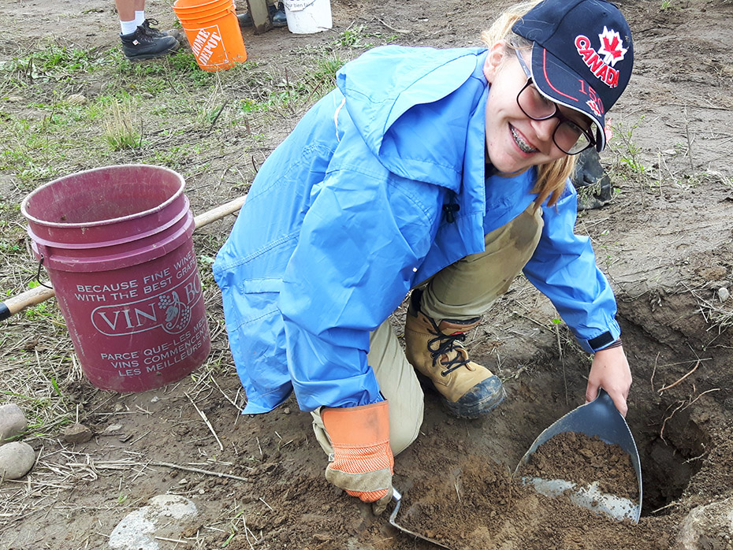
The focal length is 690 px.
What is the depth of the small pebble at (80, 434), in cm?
203.1
